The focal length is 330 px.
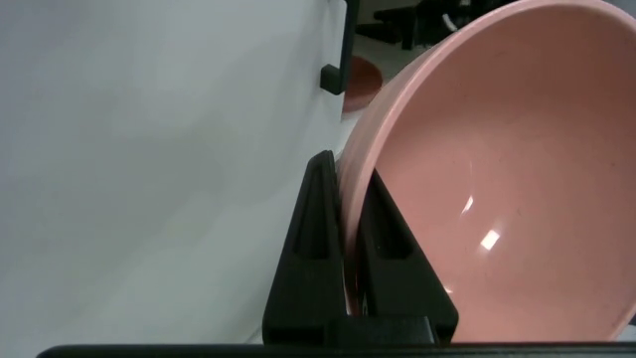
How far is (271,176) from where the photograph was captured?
29.0 centimetres

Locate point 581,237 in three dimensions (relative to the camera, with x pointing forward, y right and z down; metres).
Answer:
(0.160, 0.130, 0.026)

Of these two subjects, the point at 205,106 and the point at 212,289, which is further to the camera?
the point at 212,289

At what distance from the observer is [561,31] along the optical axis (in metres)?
0.12

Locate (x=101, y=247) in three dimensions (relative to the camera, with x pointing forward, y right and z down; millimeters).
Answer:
(180, -122, 35)

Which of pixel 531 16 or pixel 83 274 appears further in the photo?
pixel 83 274

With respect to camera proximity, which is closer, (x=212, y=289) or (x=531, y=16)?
(x=531, y=16)

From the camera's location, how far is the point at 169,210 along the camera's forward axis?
8.17 inches

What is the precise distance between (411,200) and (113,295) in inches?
7.71

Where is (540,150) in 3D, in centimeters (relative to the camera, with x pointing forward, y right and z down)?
(16.3, 11.1, -1.7)

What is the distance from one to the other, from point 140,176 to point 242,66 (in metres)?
0.09

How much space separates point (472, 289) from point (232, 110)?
0.17 m

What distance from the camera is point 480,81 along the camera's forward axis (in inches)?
5.51

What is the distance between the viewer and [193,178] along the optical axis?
0.687 feet

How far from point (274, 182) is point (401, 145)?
17.4 centimetres

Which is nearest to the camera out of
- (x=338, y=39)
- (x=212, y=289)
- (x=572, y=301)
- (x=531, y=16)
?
(x=531, y=16)

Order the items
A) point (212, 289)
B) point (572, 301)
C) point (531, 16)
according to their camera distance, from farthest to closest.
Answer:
point (212, 289), point (572, 301), point (531, 16)

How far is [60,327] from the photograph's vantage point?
18.6 centimetres

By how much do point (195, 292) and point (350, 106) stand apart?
34.6cm

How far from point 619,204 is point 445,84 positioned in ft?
0.34

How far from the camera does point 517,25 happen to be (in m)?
0.11

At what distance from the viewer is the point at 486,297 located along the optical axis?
16.6 cm

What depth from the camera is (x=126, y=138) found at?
16.4cm
